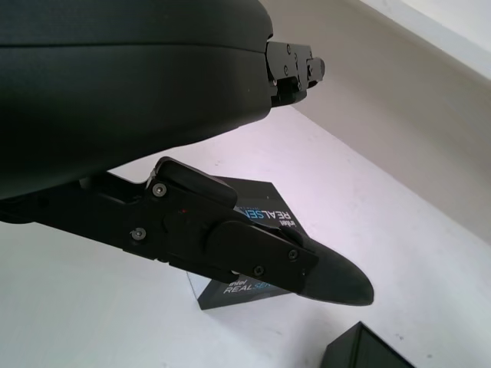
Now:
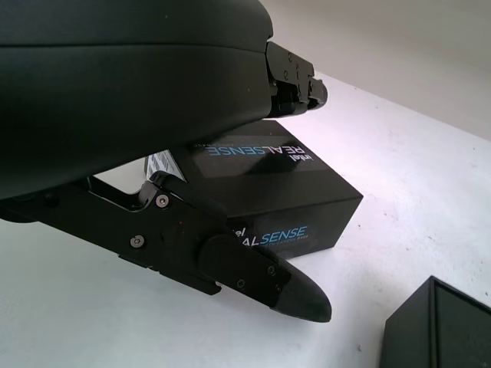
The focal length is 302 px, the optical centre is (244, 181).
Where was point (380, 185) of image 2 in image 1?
[341, 238]
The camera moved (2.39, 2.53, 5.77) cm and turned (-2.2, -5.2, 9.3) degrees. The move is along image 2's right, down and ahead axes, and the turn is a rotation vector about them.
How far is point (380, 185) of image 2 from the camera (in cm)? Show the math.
In image 1: (341, 238)
Lens distortion: small
Without the rotation = (341, 238) rotated by (2.2, 5.2, -9.3) degrees = (379, 209)
Shift in y = 209 − 185 = 24 px
Pixels from centre = 209 − 181 = 28 px
Depth = (focal length × move down − pixels from centre × move ahead) ÷ shift = (302 × 2.53 − 28 × 5.77) ÷ 24 = (764.06 − 161.56) ÷ 24 = 602.5 ÷ 24 = 25.1 cm
